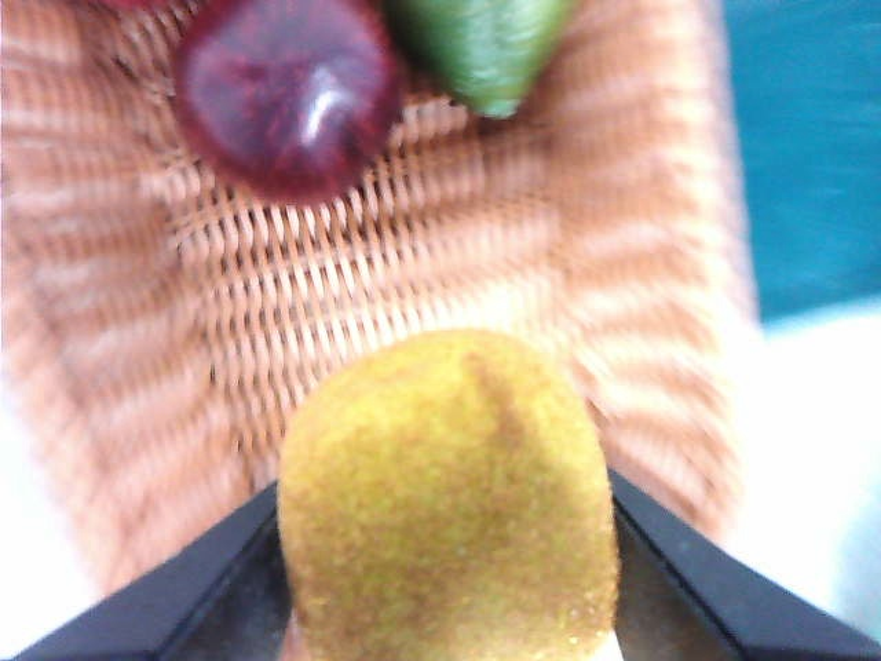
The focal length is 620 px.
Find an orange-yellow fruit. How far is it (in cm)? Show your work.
Position in the image: (445, 501)
Edges: (280, 495), (609, 495)
Size in the image = 609 − 280 = 329 px
Physical size ≈ 4.7 cm
Depth = focal length × physical size / size in the image = 620 × 4.7 / 329 = 8.9 cm
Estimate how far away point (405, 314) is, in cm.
23.1
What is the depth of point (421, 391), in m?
0.089
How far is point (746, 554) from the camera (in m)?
0.265
